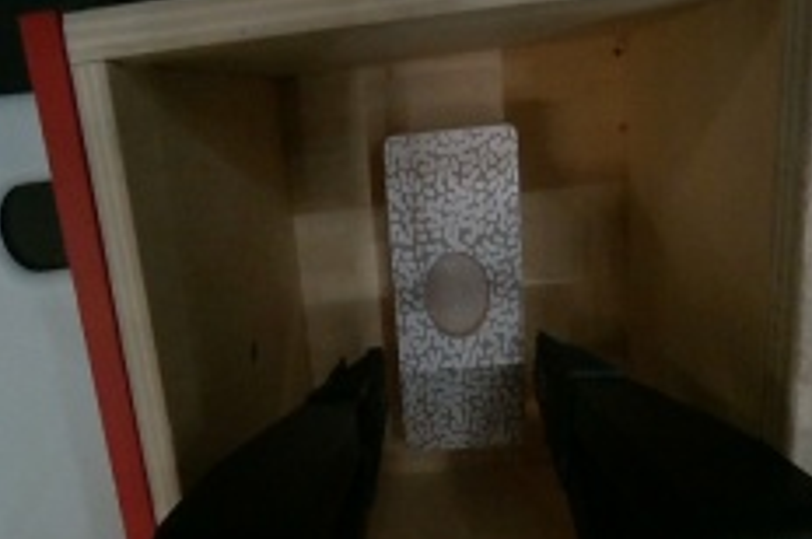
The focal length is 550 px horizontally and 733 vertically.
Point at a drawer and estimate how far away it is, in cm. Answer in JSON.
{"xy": [197, 103], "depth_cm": 11.5}
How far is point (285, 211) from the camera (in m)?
0.167
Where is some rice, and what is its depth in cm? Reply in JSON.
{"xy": [453, 243], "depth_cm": 15.1}
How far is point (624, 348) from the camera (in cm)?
17.7
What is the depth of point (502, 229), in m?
0.149
